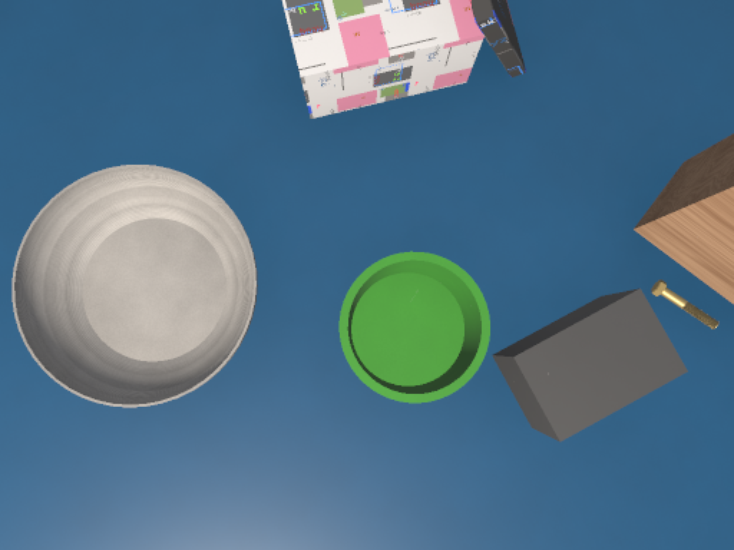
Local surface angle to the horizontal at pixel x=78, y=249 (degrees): 40 degrees
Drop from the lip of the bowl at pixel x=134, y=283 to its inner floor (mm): 32 mm
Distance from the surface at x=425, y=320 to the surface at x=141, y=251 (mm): 151 mm
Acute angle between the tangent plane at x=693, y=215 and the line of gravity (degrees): 0 degrees
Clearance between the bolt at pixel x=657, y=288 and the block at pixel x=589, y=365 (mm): 23 mm
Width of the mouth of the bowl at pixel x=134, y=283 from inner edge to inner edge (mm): 113 mm
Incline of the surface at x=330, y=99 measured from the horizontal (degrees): 90 degrees
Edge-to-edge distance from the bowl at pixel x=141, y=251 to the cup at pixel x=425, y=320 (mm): 41 mm
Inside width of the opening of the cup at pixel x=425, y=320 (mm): 59 mm
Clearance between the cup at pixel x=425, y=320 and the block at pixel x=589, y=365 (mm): 13 mm
